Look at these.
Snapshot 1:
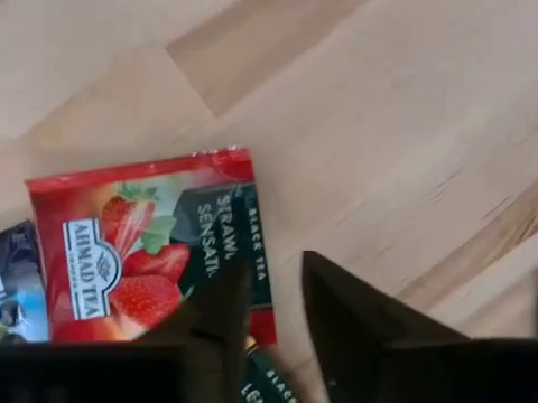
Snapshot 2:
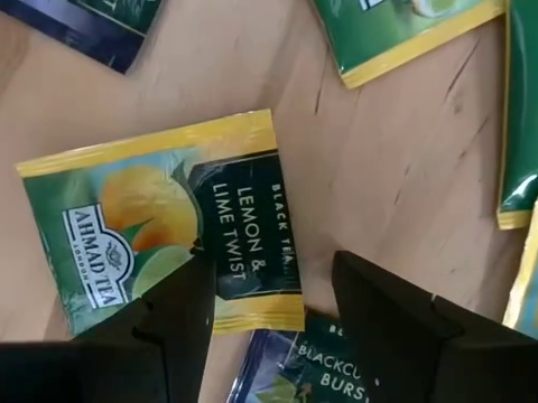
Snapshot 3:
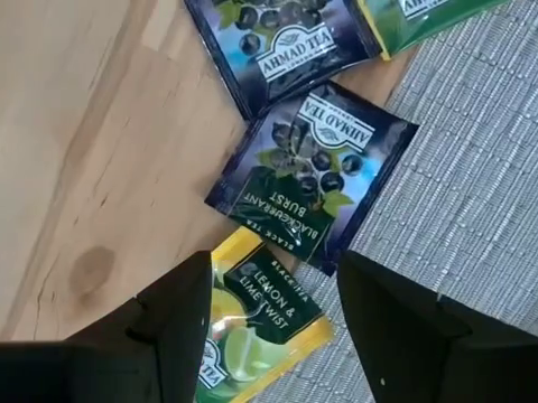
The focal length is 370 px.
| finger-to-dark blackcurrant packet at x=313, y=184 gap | 6.3 centimeters |
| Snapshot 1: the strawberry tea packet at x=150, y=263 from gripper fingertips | 4.5 centimeters |
